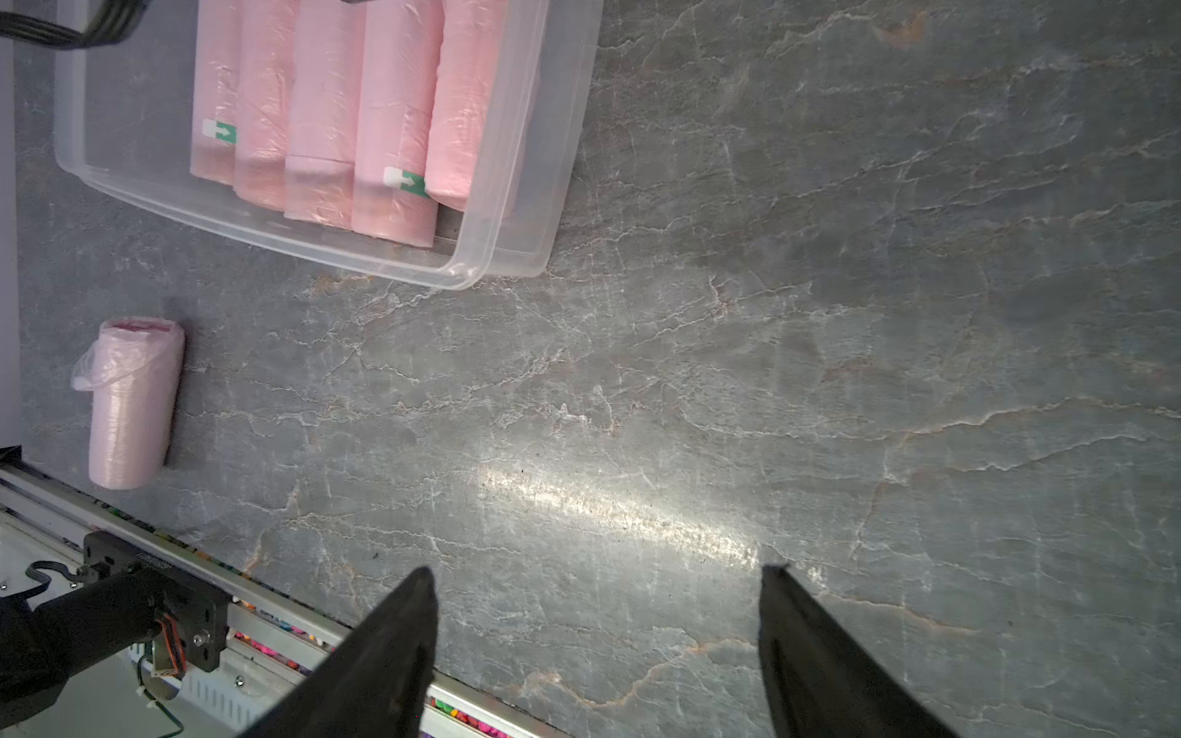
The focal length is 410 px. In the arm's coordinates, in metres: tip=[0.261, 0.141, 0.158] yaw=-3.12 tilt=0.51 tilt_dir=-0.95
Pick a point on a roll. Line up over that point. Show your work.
Roll: at (395, 213)
Going straight down, the gripper lands at: (671, 443)
Offset right in the picture: about -0.148 m
Offset up in the picture: about 0.120 m
Picture right, in the arm's axes = (cos(yaw), sin(yaw)) = (cos(-3.12), sin(-3.12)) = (-1.000, -0.022)
Picture up, in the arm's axes = (-sin(yaw), cos(yaw)) = (0.022, -1.000)
Move = offset right * picture right + offset up * picture up = -0.148 * (-1.000, -0.022) + 0.120 * (0.022, -1.000) = (0.151, -0.117) m
New position = tip + move = (0.261, 0.141) + (0.151, -0.117) = (0.412, 0.024) m
Distance to move = sqrt(0.151^2 + (-0.117)^2) = 0.191 m
Lined up before moving (within 0.02 m)? 0.191 >= 0.02, so no
